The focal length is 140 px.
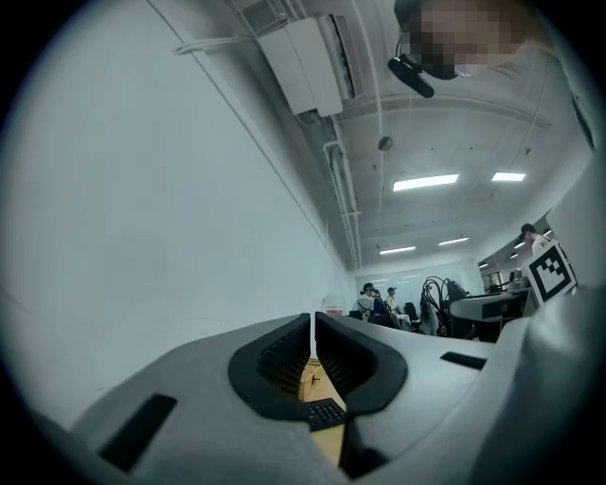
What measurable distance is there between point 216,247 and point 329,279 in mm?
2069

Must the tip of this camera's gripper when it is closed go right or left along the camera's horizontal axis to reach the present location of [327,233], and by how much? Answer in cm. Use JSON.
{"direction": "right", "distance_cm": 38.2}

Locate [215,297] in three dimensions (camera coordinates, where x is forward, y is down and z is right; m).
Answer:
(0.491, 0.215, -0.359)

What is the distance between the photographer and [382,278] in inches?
195.89

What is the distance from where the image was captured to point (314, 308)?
4.977ft

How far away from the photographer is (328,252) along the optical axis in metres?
2.590

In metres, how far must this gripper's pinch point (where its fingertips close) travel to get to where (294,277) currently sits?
1.092

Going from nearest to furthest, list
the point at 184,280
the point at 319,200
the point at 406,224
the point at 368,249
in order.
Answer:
the point at 184,280
the point at 319,200
the point at 406,224
the point at 368,249

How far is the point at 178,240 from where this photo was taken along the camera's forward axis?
38.8 centimetres

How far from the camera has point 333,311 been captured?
1.674 m

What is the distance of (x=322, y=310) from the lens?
1.726 metres

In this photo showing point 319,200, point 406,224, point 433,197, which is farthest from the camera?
point 406,224

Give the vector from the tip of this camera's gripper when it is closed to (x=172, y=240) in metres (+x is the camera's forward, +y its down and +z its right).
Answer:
(0.259, -0.064, -0.444)

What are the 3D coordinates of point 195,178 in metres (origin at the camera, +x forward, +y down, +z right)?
(0.457, -0.258, -0.439)

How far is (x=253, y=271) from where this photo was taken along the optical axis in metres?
0.734

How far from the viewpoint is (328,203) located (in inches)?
125.64

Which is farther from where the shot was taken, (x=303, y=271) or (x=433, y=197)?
(x=433, y=197)

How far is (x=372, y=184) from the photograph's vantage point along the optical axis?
291.7cm

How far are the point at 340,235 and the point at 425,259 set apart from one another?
145.20 inches

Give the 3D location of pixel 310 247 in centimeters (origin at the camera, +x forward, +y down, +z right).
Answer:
(167.2, 5.0, 4.5)

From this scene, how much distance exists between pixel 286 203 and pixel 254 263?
0.677m

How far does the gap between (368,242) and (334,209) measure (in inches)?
109.89

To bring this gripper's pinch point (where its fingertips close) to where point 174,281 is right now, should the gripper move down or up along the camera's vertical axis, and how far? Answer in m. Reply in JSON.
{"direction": "down", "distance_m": 0.069}

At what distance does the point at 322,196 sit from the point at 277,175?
186.8 cm

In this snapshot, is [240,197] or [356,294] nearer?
[240,197]

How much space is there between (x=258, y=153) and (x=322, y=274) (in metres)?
1.644

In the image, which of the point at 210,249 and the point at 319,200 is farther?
the point at 319,200
